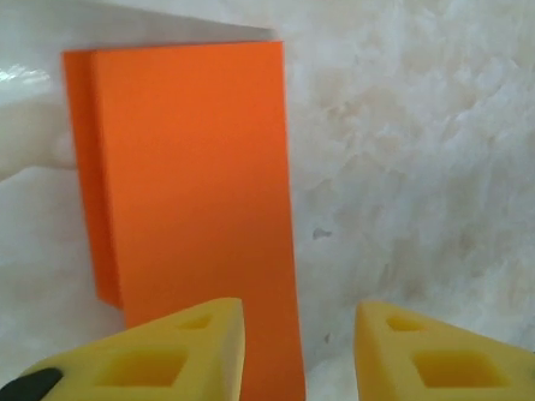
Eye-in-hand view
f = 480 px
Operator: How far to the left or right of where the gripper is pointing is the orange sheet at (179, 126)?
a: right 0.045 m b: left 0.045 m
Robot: b
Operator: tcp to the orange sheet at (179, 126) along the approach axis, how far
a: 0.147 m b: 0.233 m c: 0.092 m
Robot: c
